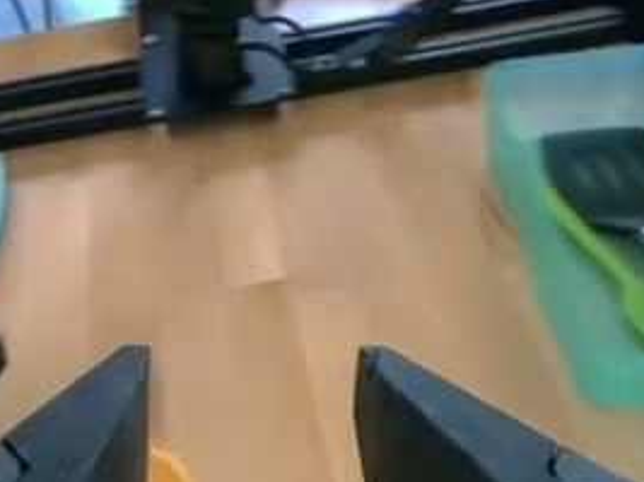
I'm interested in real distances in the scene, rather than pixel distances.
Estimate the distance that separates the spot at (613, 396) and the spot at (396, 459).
0.423 m

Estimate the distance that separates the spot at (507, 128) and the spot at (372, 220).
0.113 m

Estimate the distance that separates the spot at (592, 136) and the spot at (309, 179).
0.212 m

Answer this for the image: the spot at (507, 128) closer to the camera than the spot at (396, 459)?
no

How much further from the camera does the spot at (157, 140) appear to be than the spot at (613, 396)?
0.171 m

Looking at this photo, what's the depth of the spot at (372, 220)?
0.590 m

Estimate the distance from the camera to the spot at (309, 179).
0.618 m

